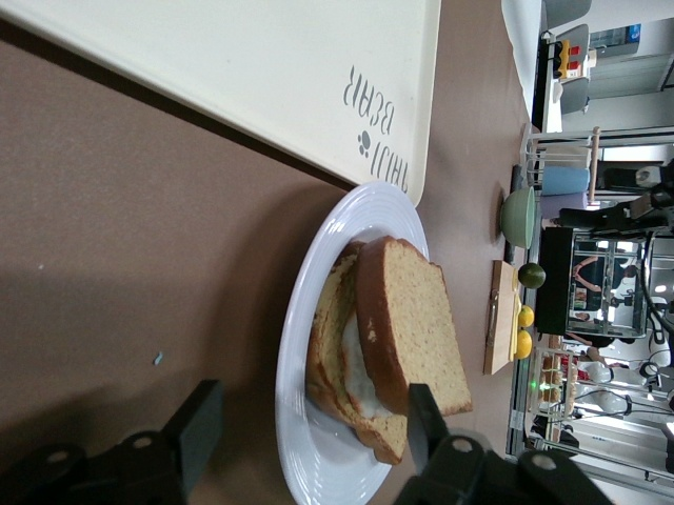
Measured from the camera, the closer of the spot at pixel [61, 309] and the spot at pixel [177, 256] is the spot at pixel [61, 309].
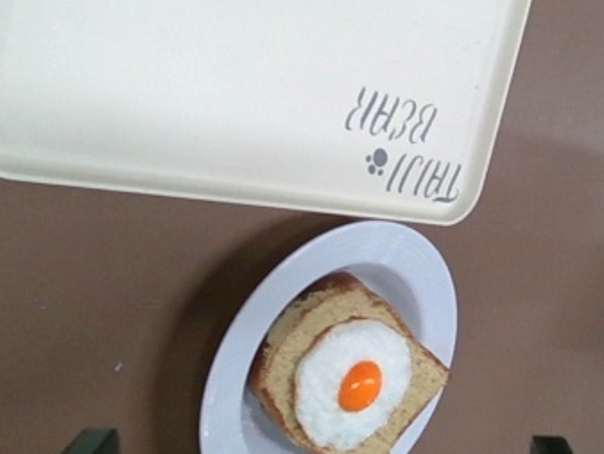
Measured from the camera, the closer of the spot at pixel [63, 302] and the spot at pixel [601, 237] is the spot at pixel [63, 302].
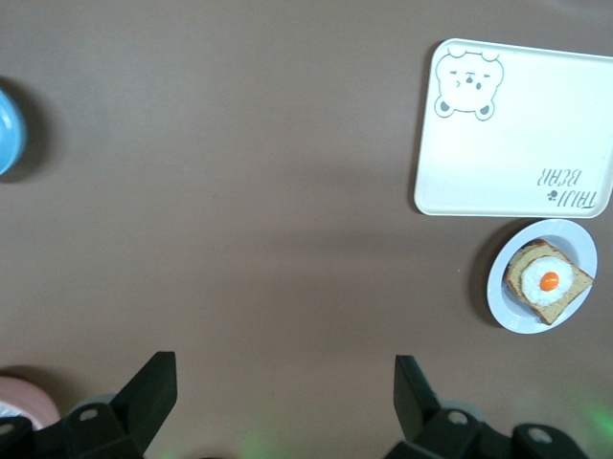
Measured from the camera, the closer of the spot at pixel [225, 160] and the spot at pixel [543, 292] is the spot at pixel [225, 160].
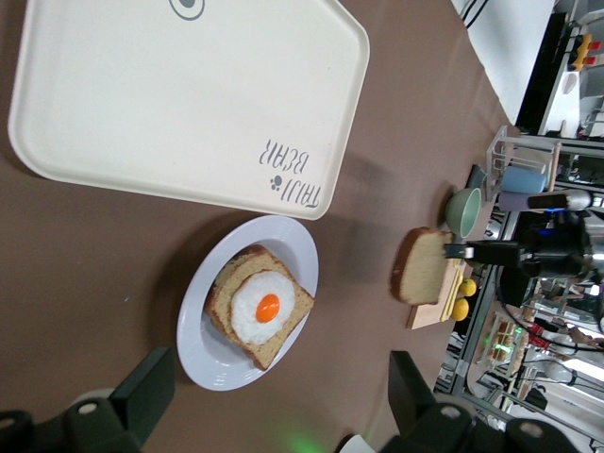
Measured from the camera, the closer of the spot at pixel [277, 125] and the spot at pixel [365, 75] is the spot at pixel [277, 125].
